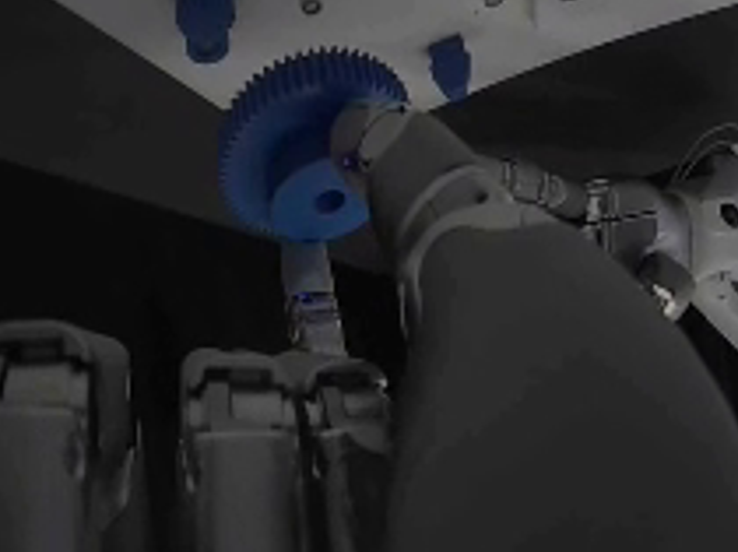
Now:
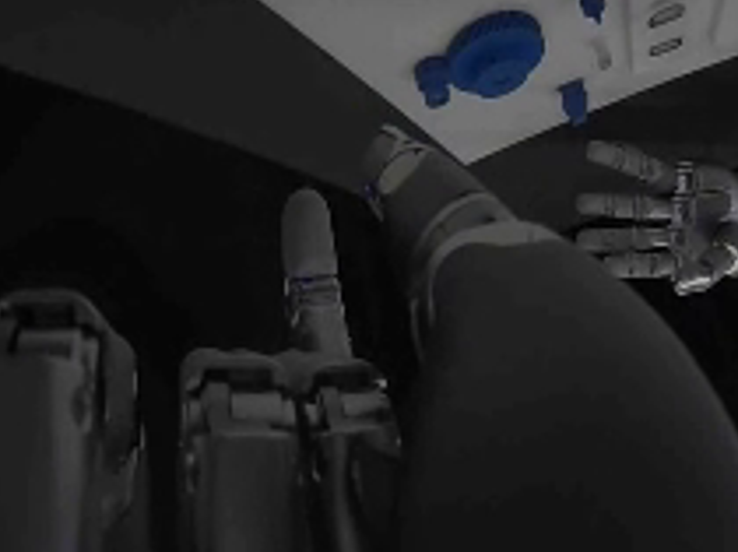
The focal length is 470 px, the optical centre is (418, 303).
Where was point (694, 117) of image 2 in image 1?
[610, 110]
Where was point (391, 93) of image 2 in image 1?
[155, 43]
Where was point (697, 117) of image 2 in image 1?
[614, 111]
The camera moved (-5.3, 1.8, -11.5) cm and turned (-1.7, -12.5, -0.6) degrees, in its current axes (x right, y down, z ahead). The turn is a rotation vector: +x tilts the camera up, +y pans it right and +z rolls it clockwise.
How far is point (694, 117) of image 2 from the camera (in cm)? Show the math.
Same point in image 1: (610, 110)
Lens distortion: too large to triangulate
Depth ≈ 43.6 cm
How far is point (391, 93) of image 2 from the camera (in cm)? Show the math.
Same point in image 1: (155, 43)
Lens distortion: too large to triangulate
Depth ≈ 29.7 cm
